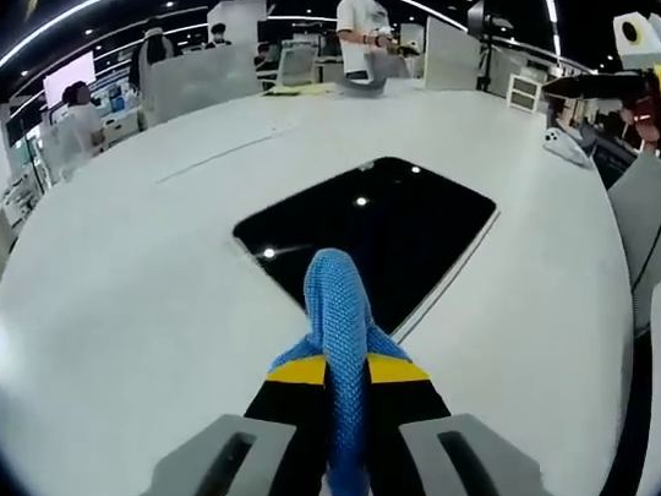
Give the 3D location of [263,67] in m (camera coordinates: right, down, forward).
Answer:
(-1.027, -2.676, 3.094)

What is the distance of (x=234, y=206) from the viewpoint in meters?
0.254

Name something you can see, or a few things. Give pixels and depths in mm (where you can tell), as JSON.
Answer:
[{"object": "blue cloth", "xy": [337, 311], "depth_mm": 116}, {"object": "mirror", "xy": [375, 230]}]

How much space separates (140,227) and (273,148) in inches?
8.94

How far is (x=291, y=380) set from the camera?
0.269 ft

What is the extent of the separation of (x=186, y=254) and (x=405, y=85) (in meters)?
1.272

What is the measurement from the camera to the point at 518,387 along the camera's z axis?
0.107m

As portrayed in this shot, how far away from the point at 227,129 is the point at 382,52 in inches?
53.86

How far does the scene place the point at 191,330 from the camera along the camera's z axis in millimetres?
149

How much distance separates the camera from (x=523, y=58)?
132.15 inches

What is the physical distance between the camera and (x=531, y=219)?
8.90 inches

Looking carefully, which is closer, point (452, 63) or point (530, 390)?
point (530, 390)

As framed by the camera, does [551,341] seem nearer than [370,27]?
Yes

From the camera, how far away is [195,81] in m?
0.791

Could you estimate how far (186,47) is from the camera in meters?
4.062

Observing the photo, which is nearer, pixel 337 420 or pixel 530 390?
pixel 337 420

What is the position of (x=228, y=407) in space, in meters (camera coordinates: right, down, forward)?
(-0.056, 0.086, 0.113)

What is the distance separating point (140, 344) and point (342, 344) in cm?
14.6
